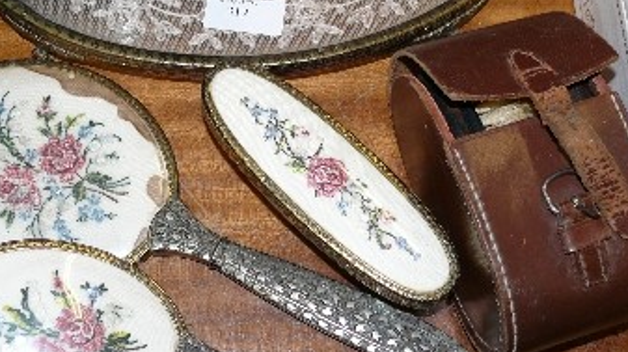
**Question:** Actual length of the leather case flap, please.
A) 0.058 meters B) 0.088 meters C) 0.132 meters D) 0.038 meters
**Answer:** B)

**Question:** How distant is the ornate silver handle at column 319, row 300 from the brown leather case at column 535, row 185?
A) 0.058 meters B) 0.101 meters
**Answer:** B)

